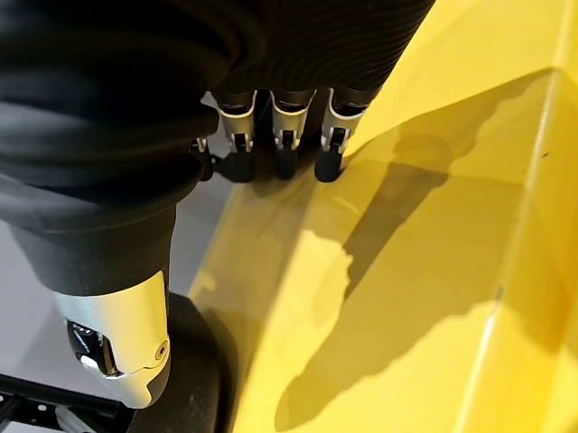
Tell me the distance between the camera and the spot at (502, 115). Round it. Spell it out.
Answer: Four inches
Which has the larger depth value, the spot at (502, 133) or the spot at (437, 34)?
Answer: The spot at (437, 34)
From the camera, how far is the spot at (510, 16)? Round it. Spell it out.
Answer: Four inches
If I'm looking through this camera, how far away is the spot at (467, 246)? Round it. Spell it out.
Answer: Four inches
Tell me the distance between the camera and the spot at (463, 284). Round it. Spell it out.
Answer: Three inches
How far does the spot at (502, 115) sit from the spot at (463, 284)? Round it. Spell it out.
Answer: Two inches
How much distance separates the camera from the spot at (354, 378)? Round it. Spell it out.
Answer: Four inches
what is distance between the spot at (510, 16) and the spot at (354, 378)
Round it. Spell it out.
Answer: Six inches
